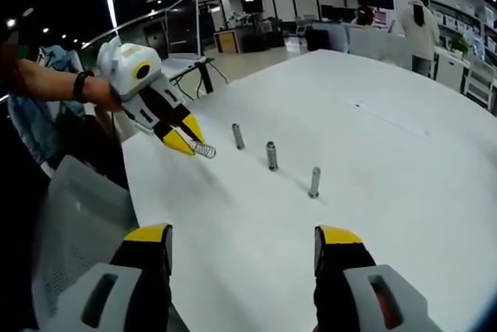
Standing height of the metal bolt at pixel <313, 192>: 55 millimetres
